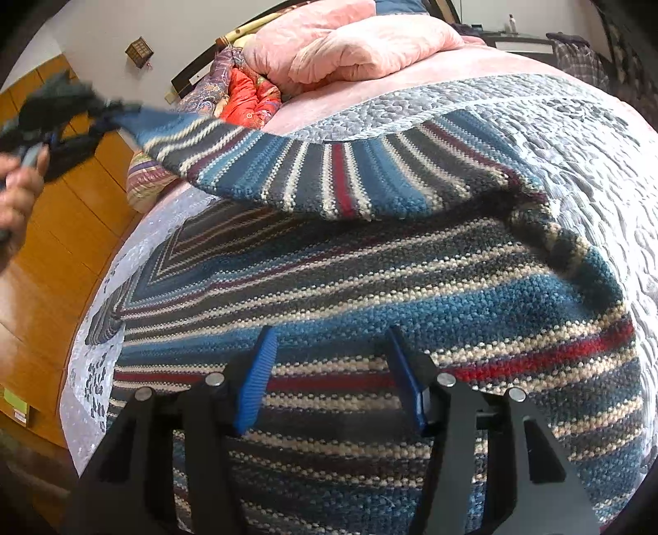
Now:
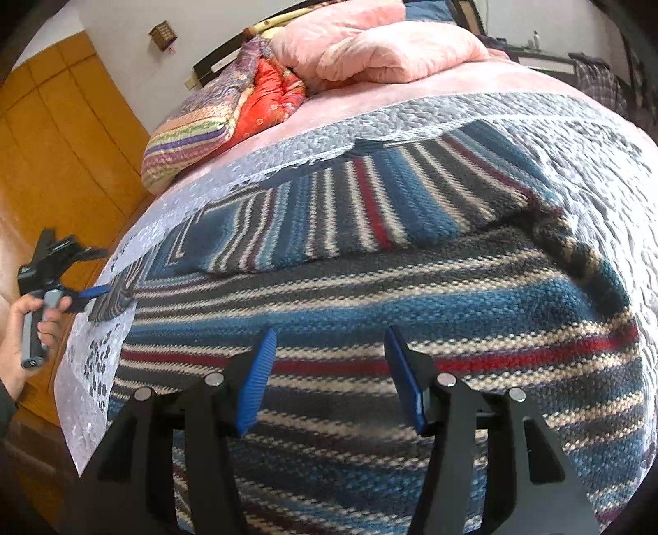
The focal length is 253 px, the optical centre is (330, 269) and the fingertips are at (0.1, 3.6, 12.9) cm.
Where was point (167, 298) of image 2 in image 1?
[151, 319]
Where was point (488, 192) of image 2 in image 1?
[465, 171]
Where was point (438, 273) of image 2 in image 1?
[399, 278]
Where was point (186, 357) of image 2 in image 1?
[169, 376]
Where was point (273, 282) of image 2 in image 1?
[240, 298]
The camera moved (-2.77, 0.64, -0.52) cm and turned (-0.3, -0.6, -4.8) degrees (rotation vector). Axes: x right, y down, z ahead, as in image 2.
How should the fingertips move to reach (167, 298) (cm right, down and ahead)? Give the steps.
Match in image 1: (151, 319)
Lens distortion: too large to triangulate
Depth by eye ≈ 27.7 cm
Right of the camera ≈ -21.1 cm
Down from the camera ≈ 3.8 cm
Offset = (right, down, depth) - fingertips = (-21.1, 3.8, 27.7) - (0.1, 3.6, 12.9) = (-21.2, 0.2, 14.8) cm
Between the fingers? no
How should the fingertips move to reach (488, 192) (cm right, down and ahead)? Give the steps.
Match in image 1: (465, 171)
Lens distortion: too large to triangulate
Depth by eye ≈ 15.8 cm
Right of the camera ≈ 12.0 cm
Down from the camera ≈ -5.8 cm
Offset = (right, down, depth) - fingertips = (12.0, -5.8, 15.8) - (0.1, 3.6, 12.9) = (11.9, -9.4, 2.9) cm
Between the fingers? no
